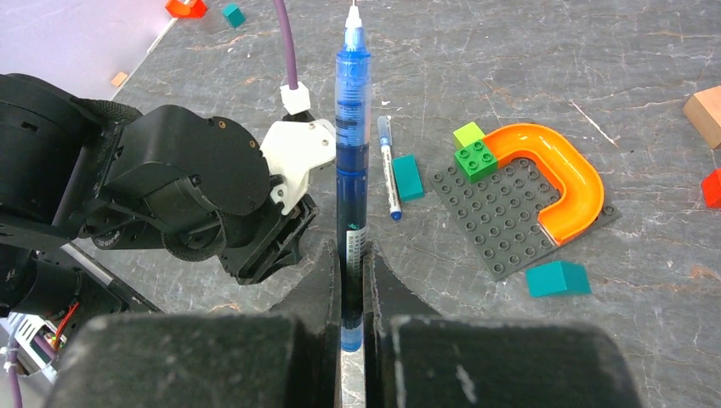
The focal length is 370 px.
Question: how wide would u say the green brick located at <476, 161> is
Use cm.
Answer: 3 centimeters

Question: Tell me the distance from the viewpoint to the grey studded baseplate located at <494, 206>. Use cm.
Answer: 36 centimeters

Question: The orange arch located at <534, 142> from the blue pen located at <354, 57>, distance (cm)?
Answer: 32 centimeters

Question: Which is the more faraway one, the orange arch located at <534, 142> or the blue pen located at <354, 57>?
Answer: The orange arch

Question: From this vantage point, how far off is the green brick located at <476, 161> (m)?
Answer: 0.36 meters

